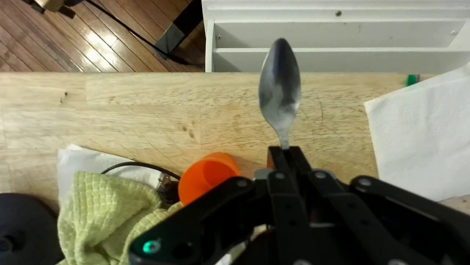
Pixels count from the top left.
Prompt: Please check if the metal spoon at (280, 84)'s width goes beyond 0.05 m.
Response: no

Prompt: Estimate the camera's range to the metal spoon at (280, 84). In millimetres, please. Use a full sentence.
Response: The metal spoon at (280, 84) lies at roughly 152 mm from the camera.

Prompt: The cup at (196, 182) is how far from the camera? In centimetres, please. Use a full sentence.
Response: The estimated depth of the cup at (196, 182) from the camera is 34.2 cm.

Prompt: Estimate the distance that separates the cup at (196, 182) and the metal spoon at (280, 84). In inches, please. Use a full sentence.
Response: The Euclidean distance from the cup at (196, 182) to the metal spoon at (280, 84) measures 8.8 in.

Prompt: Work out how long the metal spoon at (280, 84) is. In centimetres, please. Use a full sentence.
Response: The physical length of the metal spoon at (280, 84) comes to roughly 6.2 cm.

